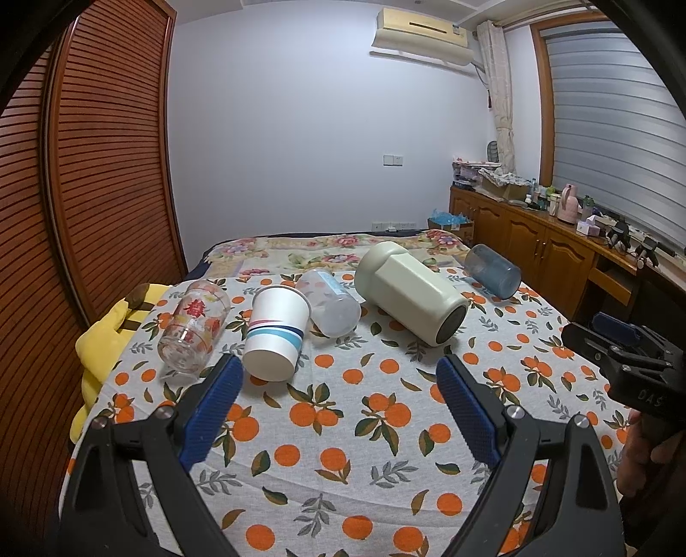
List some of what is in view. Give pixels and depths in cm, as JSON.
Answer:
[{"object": "striped white paper cup", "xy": [277, 332], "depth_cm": 23.5}]

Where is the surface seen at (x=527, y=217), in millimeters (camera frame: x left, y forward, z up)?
(-1169, 1316, 426)

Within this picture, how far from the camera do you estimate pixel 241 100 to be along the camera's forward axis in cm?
159.2

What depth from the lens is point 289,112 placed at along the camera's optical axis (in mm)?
1718

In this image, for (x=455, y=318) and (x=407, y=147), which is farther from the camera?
(x=407, y=147)

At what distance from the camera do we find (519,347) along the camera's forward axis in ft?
0.928

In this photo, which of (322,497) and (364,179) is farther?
(364,179)

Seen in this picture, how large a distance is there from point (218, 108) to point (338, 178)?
1188mm

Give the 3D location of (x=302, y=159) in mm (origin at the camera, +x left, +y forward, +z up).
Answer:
(306, 1925, 1004)

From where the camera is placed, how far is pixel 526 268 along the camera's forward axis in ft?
4.481

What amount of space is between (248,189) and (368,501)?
2.201m

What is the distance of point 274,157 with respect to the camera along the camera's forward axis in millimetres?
1882

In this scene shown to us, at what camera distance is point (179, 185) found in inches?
72.11

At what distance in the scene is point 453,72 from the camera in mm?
1627

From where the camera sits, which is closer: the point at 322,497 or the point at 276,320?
the point at 322,497

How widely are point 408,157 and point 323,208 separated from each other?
2.819 feet

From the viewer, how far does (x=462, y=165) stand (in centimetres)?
192.6

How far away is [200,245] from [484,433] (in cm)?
248.0
